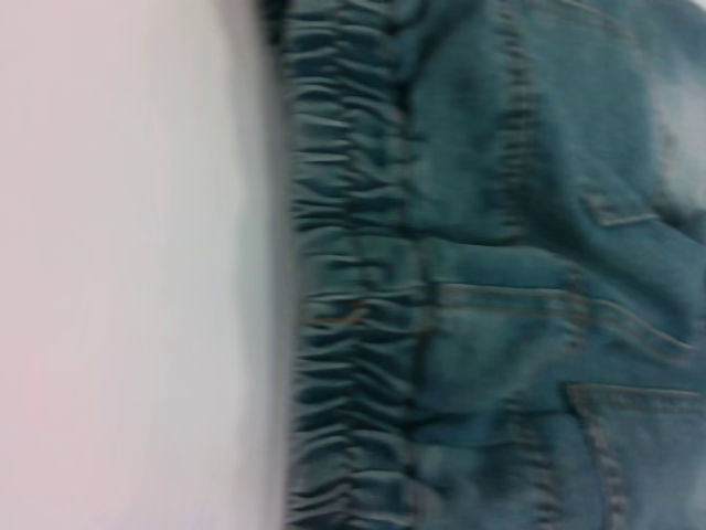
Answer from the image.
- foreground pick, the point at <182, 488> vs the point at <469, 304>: the point at <182, 488>
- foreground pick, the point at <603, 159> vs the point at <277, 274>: the point at <277, 274>
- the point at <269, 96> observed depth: 22.8cm
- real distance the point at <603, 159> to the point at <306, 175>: 15.1cm
